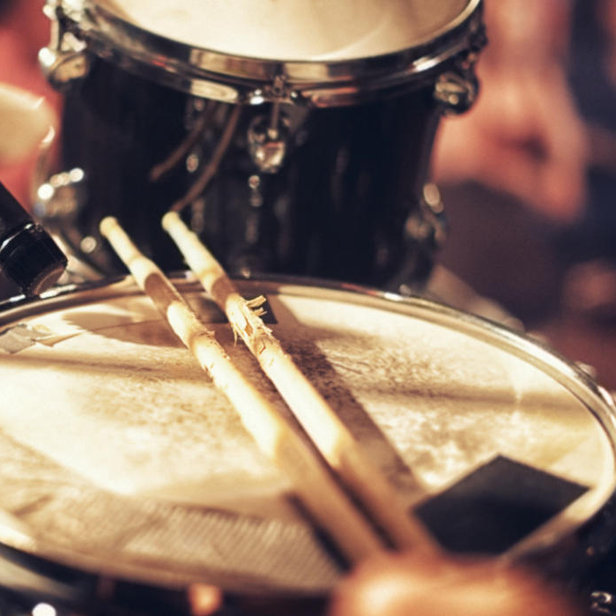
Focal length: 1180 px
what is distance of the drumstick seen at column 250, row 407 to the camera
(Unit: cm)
60.7
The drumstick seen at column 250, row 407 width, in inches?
0.6
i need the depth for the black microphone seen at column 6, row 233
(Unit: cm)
65.7
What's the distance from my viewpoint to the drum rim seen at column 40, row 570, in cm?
53.2
